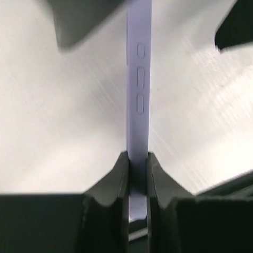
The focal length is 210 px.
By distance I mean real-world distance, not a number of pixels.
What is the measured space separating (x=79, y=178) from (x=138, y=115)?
0.182 m

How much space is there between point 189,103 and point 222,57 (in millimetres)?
51

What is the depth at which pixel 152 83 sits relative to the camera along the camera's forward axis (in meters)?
0.201

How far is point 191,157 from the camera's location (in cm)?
22.5

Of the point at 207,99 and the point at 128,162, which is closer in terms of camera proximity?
the point at 128,162

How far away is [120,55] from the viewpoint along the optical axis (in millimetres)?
197

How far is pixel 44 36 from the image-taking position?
204 mm

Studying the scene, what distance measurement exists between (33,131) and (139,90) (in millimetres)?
184

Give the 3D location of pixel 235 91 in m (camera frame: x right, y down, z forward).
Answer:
(0.103, -0.033, 0.188)

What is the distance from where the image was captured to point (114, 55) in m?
0.198

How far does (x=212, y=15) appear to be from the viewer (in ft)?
0.553

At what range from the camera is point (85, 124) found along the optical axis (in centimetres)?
23.5

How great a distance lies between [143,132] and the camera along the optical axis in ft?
0.390

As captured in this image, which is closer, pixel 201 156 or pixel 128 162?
pixel 128 162

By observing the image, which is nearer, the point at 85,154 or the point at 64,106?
the point at 64,106

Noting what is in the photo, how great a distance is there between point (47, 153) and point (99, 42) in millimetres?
149

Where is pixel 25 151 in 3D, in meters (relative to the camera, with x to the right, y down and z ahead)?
(-0.128, 0.032, 0.269)

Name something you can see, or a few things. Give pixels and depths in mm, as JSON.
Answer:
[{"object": "lavender phone case", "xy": [139, 79], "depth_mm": 111}]
